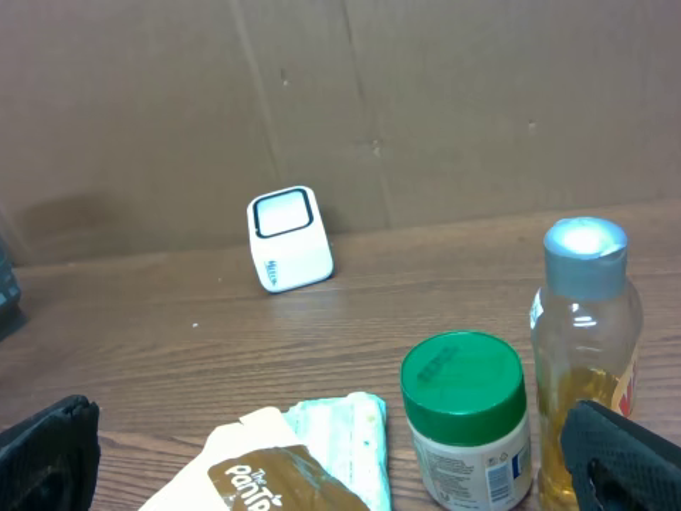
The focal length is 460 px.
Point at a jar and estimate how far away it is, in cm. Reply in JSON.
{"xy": [460, 374], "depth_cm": 24.2}
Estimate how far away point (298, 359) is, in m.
0.426
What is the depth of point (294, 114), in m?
0.613
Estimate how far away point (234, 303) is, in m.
0.556
